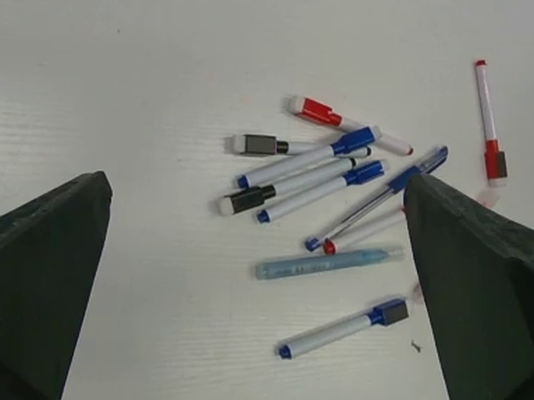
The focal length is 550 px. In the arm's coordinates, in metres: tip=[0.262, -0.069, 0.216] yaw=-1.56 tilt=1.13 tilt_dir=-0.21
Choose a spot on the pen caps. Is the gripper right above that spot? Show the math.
Pen caps: at (355, 140)
Going straight down, the gripper lands at: (125, 206)
Error right in the picture ≈ 0.155 m
Error up in the picture ≈ 0.047 m
Picture right, in the arm's axes = (cos(yaw), sin(yaw)) = (cos(-1.56), sin(-1.56)) = (0.011, -1.000)
Picture up, in the arm's axes = (-sin(yaw), cos(yaw)) = (1.000, 0.011)
Move = error right × picture right + error up × picture up = 0.155 × (0.011, -1.000) + 0.047 × (1.000, 0.011) = (0.049, -0.154) m
Target = tip + move = (0.262, -0.069) + (0.049, -0.154) = (0.311, -0.223) m
Length of the move = √(0.049² + (-0.154)²) = 0.162 m
Lined up (within 0.02 m)? 0.162 ≥ 0.02, so no
